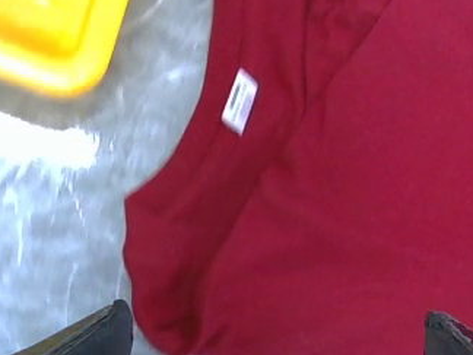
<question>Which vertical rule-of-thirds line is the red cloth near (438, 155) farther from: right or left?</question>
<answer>Left</answer>
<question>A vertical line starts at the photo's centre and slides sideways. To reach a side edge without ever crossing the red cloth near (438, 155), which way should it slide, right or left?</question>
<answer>Left</answer>
